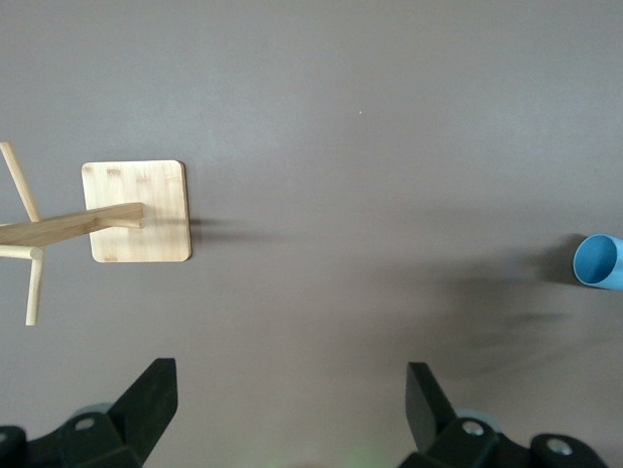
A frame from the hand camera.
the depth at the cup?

57.6 centimeters

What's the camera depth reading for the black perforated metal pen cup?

No black perforated metal pen cup visible

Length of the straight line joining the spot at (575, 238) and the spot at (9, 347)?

95.8 centimeters

